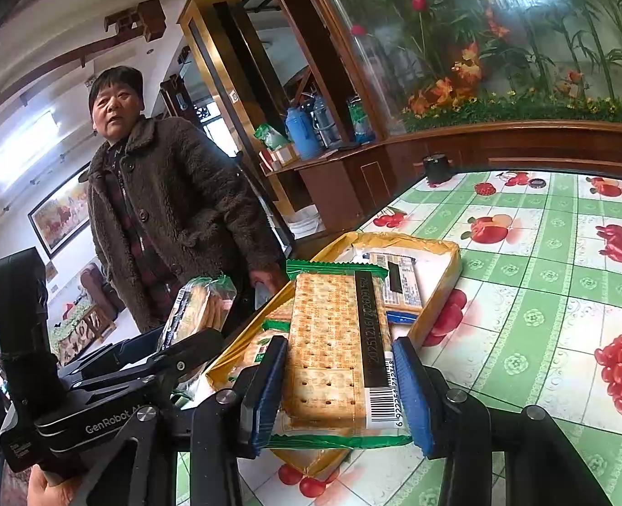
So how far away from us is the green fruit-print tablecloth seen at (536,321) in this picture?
7.8 inches.
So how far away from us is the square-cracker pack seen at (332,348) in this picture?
4.4 inches.
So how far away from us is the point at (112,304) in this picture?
127.9 inches.
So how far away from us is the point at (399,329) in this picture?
10.3 inches.
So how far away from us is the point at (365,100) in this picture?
51.3 inches.
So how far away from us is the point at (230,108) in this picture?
80.0 inches.
